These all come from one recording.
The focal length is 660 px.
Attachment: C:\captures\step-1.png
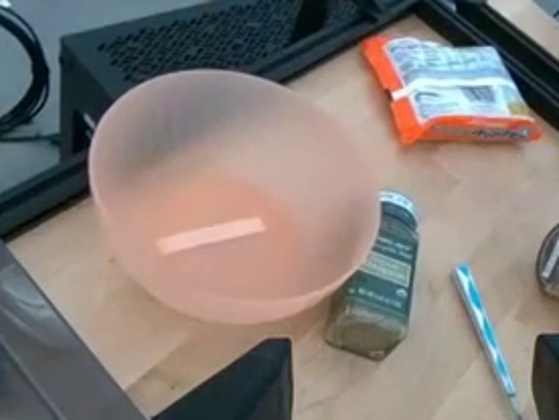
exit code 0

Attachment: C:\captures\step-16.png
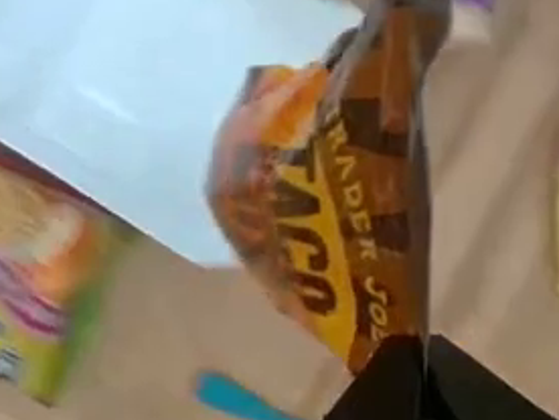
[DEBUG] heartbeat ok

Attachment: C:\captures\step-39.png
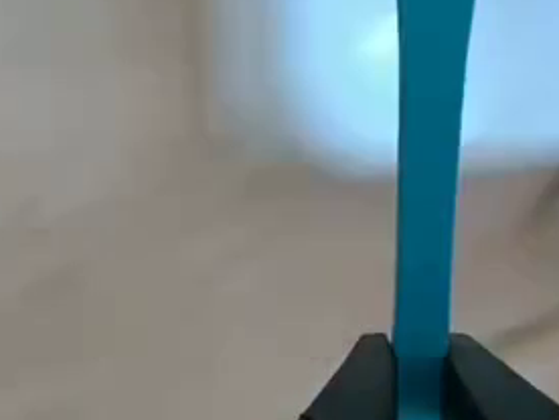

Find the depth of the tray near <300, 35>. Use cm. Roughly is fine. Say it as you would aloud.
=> Twenty-five centimetres
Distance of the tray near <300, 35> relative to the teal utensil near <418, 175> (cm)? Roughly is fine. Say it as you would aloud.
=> Seventeen centimetres
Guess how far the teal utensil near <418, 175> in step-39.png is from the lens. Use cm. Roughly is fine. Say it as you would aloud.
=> Nine centimetres
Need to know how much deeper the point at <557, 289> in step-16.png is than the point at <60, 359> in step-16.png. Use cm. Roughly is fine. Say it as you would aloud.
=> Seven centimetres
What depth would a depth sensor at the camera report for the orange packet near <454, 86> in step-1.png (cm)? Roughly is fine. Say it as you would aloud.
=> Fifty-six centimetres
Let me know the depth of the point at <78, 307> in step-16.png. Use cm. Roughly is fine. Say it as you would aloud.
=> Thirty-five centimetres
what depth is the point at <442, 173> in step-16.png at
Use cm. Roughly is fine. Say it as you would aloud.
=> Forty centimetres
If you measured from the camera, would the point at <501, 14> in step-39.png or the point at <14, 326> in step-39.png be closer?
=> The point at <14, 326> in step-39.png
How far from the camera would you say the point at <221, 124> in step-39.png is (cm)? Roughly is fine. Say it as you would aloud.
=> Twenty-four centimetres
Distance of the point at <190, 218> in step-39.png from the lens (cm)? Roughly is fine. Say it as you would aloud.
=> Twenty-three centimetres
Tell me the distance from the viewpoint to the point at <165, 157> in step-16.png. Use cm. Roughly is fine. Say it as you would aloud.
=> Thirty-seven centimetres
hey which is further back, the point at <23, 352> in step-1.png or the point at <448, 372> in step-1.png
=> The point at <448, 372> in step-1.png
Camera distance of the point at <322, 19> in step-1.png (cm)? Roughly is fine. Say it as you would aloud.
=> Sixty-five centimetres
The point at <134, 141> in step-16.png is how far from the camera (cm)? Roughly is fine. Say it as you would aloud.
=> Thirty-six centimetres
